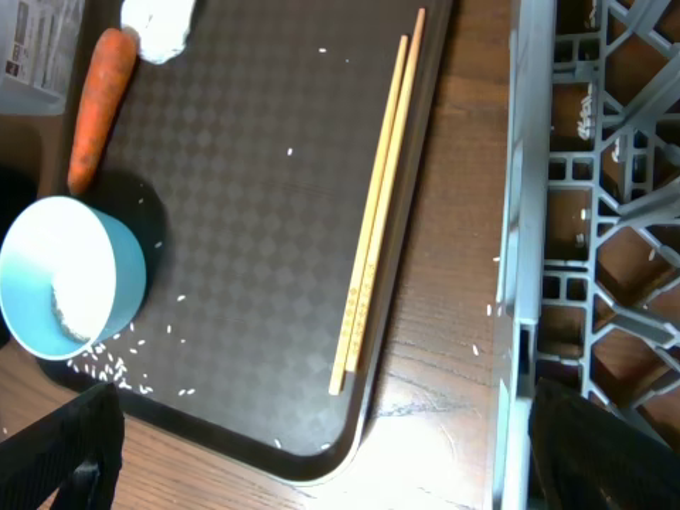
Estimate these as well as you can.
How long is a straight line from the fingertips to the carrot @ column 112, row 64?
That's about 35.8cm.
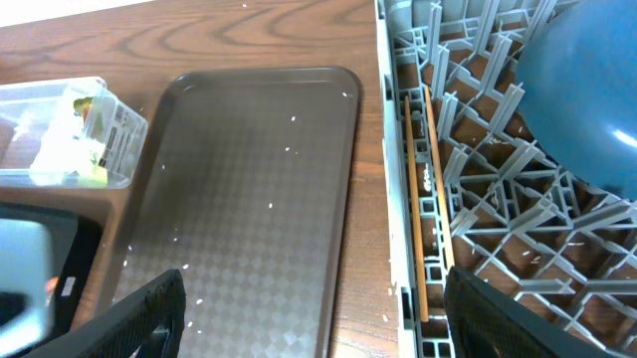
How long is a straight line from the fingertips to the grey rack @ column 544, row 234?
That's about 30.2cm.
